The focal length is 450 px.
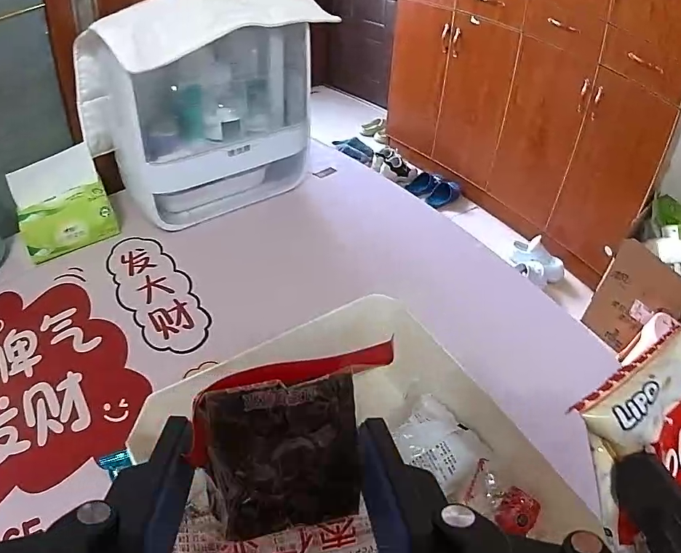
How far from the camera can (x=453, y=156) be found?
82.50 inches

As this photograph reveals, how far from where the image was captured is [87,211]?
513 mm

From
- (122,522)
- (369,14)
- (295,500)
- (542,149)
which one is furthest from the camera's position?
(369,14)

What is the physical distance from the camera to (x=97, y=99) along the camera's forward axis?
1.651 feet

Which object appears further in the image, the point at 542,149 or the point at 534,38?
the point at 542,149

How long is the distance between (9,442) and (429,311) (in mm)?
467

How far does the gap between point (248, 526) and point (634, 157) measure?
179.2cm

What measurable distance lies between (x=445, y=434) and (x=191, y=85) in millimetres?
453

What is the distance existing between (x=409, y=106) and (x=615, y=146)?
107.4cm

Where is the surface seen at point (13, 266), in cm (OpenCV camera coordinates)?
(-44.5, -2.4, 49.8)

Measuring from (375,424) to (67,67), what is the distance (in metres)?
0.651

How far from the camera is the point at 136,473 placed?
0.082 meters

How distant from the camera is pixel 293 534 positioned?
0.099m

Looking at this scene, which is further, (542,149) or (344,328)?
(542,149)

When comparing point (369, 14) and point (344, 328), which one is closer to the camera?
point (344, 328)

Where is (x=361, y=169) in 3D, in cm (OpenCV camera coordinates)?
(3.9, -17.9, 73.7)

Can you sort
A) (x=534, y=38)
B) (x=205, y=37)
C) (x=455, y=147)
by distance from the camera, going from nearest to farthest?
(x=205, y=37) → (x=534, y=38) → (x=455, y=147)

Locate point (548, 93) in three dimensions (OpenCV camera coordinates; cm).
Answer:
(85.5, -73.9, 156.1)

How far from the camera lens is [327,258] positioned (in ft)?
1.823

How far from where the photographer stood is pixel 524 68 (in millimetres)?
1593

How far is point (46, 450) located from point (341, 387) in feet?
1.202

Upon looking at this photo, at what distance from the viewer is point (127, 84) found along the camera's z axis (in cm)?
41.5

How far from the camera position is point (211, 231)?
57.9 centimetres
